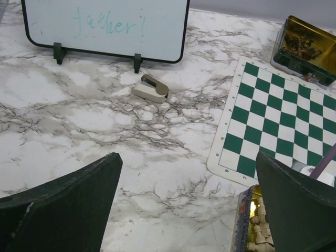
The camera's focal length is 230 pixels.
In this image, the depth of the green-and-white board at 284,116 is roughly 526 millimetres.
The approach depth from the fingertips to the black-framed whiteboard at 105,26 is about 354 millimetres.
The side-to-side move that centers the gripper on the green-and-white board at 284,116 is 208 millimetres to the right.
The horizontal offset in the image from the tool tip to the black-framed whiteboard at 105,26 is 172 millimetres to the left.
